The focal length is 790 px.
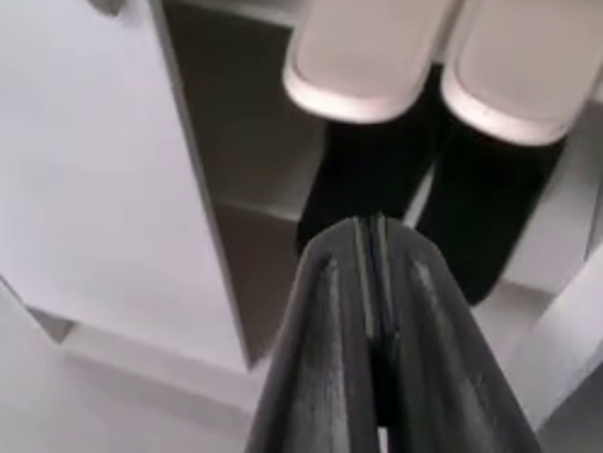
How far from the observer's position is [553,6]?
1.355ft

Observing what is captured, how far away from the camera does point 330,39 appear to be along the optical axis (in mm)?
433

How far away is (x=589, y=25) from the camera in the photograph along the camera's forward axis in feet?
1.340

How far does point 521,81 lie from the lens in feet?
1.332

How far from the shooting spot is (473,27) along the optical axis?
417 millimetres

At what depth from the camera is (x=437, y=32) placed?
43.0cm

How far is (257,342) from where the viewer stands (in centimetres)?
84.0

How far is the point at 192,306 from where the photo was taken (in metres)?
0.731
